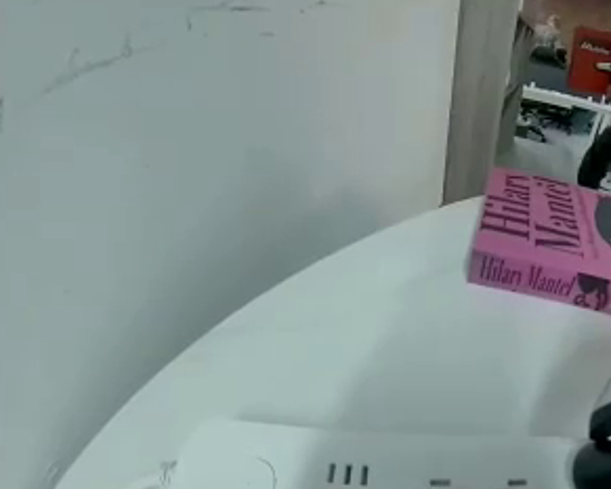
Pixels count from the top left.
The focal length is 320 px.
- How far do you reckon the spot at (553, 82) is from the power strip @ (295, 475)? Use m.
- approximately 3.750 m
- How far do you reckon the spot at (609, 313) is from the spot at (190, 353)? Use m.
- approximately 0.294 m
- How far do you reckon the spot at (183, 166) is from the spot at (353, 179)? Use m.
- approximately 0.268 m
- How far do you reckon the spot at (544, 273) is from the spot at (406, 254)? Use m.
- approximately 0.106 m
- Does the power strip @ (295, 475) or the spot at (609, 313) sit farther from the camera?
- the spot at (609, 313)
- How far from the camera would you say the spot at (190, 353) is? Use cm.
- approximately 21.5 cm
